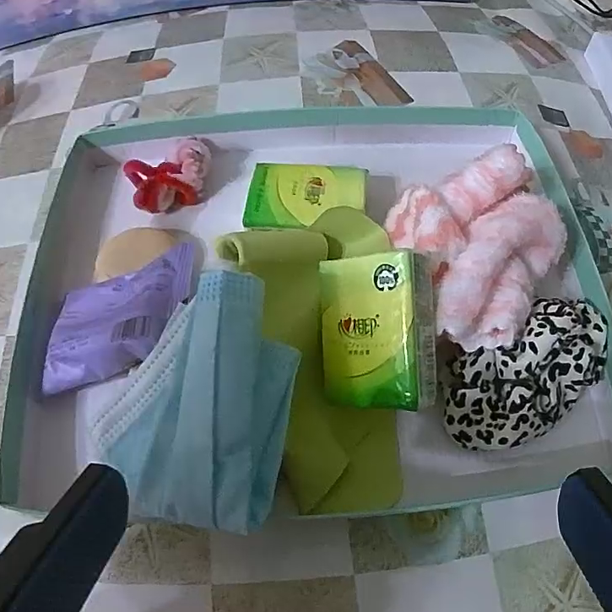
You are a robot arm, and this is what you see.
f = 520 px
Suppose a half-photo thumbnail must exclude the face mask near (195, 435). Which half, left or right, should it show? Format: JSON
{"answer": "right"}
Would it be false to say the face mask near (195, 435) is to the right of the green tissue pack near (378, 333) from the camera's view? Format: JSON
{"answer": "yes"}
